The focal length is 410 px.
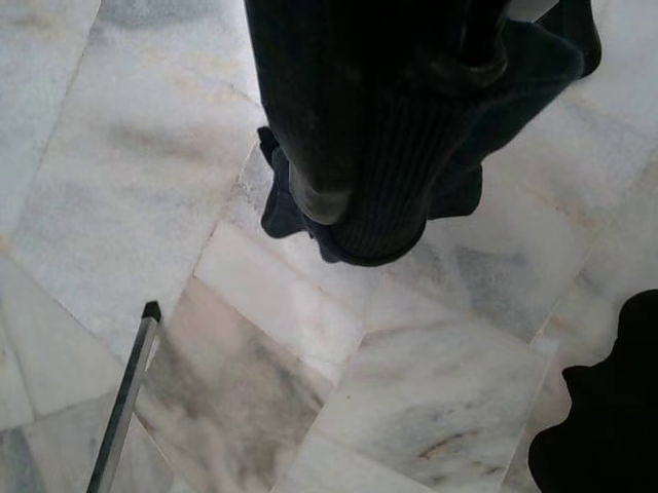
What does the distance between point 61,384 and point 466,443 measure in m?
0.718

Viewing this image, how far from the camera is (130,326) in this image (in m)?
0.707

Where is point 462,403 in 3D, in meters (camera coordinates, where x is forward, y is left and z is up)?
(0.664, -0.215, -0.243)

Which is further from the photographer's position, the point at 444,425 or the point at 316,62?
the point at 444,425

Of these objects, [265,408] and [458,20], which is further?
[265,408]

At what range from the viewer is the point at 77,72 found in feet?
2.130

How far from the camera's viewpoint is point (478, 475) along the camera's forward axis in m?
0.684

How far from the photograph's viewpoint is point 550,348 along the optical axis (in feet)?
2.081

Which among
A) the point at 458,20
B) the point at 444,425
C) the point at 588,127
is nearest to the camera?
the point at 458,20

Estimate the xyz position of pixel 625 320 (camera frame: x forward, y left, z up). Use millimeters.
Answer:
(605, -439, -101)

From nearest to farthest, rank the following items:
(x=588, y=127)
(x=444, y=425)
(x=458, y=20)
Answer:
(x=458, y=20), (x=588, y=127), (x=444, y=425)

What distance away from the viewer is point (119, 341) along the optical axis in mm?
715

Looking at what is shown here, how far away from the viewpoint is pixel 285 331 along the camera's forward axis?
2.220 ft

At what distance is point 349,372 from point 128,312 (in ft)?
1.278

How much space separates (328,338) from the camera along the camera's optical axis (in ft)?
2.198

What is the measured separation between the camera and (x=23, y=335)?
0.734 metres

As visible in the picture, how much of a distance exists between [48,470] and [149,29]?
0.810 metres

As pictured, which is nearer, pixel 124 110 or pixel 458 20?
pixel 458 20

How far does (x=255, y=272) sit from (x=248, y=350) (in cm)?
13.4

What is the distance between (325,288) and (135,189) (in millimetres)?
349

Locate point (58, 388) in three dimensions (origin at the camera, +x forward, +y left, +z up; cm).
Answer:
(74.4, 49.2, -24.8)

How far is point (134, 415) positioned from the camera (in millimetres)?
732

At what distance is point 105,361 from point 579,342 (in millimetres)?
786
